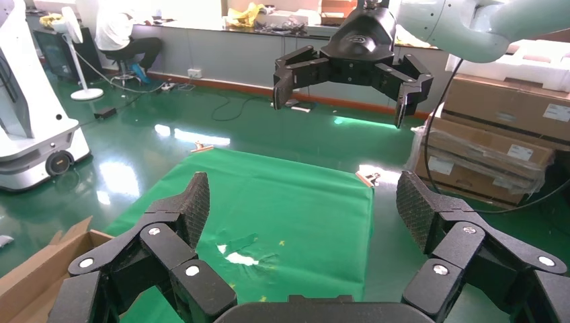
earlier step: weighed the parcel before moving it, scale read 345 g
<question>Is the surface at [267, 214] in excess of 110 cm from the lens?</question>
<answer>no</answer>
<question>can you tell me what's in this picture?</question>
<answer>it's an indoor workspace with a shiny green floor, a green sheet laid out on it, robot grippers in view, some cardboard boxes and a person sitting in the background.</answer>
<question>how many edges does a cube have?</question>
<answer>a cube has 12 edges.</answer>
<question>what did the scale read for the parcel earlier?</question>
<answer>the scale read 345 g.</answer>
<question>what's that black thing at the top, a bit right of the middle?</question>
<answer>a robot gripper</answer>
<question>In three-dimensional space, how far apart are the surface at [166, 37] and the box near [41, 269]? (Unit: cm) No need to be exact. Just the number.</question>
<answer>368</answer>
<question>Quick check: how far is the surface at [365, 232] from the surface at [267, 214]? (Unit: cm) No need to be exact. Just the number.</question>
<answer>24</answer>
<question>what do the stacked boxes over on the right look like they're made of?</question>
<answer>they look like they're made of cardboard.</answer>
